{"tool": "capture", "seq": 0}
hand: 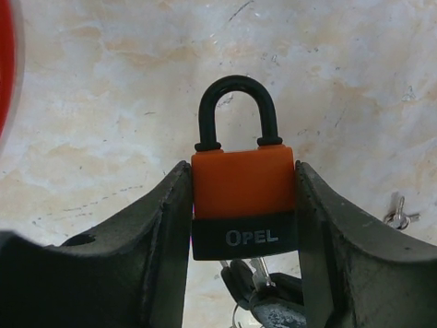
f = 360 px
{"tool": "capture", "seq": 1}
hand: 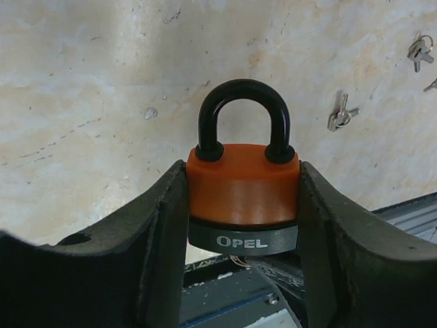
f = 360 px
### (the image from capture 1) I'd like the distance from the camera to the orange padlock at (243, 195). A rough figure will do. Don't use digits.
Five inches

